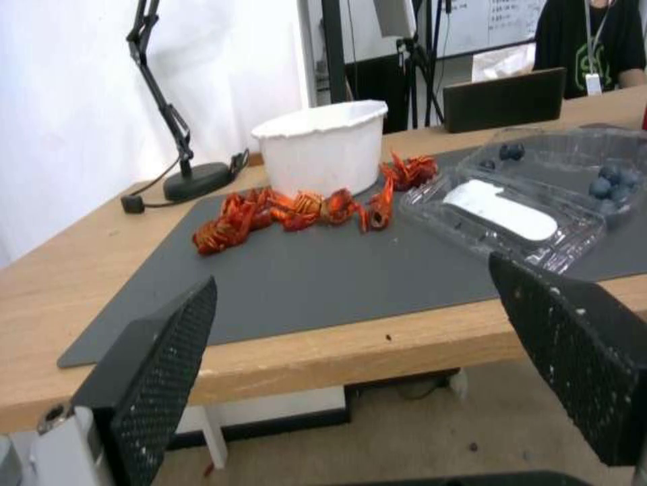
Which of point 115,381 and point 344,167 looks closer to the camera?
point 115,381

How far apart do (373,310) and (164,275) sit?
27.3cm

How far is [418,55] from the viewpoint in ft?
6.244

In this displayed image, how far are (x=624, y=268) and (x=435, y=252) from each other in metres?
0.150

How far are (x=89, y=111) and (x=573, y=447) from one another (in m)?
1.617

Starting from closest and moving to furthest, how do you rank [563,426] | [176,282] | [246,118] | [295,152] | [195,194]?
[176,282] < [295,152] < [195,194] < [246,118] < [563,426]

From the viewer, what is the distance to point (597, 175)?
408mm

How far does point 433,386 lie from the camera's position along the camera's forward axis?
51.79 inches

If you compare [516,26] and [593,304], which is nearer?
[593,304]

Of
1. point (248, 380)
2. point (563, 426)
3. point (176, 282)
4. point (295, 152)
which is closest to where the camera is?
point (248, 380)

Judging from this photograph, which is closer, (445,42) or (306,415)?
(306,415)

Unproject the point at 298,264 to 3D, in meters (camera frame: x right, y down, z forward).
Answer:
(-0.027, 0.014, 0.373)

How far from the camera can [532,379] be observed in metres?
1.272

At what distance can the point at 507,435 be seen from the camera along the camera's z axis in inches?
43.91

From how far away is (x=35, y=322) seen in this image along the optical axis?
1.233 feet

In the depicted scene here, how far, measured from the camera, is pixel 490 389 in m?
1.265

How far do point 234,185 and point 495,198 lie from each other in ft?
1.701

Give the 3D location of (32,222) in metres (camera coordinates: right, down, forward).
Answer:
(-0.827, -0.054, 0.923)

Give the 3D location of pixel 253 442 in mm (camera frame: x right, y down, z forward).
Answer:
(-264, 553, 1241)

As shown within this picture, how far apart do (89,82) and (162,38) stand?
213 mm

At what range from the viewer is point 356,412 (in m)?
1.277

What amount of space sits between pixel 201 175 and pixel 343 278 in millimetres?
486

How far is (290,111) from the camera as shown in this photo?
2.595ft
